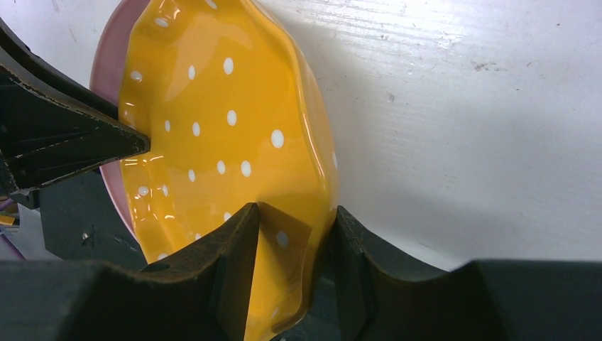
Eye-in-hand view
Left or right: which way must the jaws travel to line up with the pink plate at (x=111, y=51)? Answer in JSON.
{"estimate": "left"}
